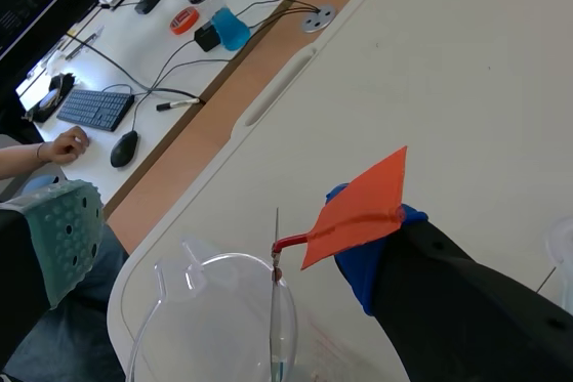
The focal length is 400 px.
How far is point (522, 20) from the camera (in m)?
0.290
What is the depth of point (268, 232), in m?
0.311
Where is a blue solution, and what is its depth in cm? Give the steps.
Position in the image: (232, 31)
Opposite edges: (213, 16), (244, 44)
Size in pixels = sqrt((244 - 213)^2 + (44 - 16)^2) = 42 px
Real size ≈ 8.9 cm
Distance = focal length * real size / size in pixels = 400 * 8.9 / 42 = 84.8 cm
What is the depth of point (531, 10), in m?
0.290
